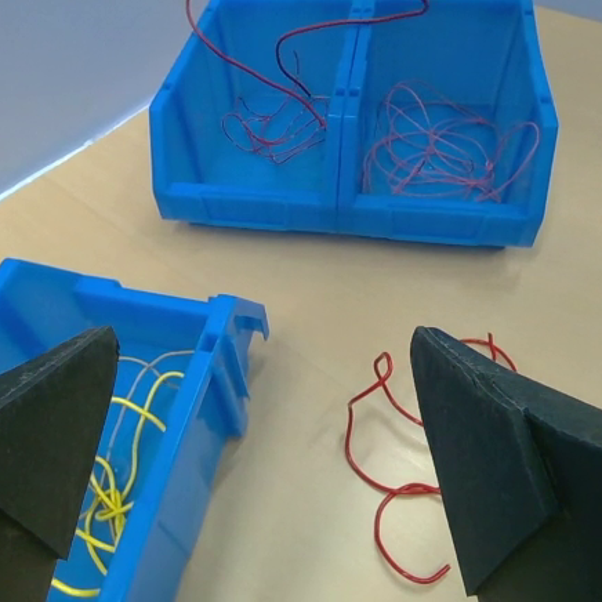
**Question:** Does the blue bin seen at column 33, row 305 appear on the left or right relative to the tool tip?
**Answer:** Left.

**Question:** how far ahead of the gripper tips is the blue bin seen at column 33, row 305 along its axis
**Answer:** Around 4.8 in to go.

